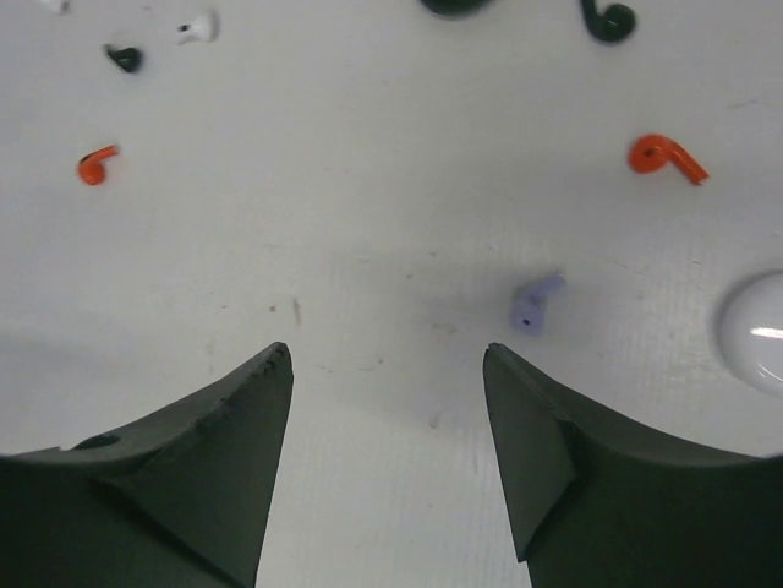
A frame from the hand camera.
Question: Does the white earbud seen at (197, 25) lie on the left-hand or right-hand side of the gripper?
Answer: left

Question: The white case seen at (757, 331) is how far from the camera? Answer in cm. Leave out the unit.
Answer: 19.4

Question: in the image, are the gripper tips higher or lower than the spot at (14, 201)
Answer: Lower.

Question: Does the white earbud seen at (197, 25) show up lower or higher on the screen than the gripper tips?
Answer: Higher.

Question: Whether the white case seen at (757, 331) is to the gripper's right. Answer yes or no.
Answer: Yes.

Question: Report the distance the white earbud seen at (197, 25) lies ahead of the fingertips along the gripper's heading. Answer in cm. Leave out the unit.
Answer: 22.4

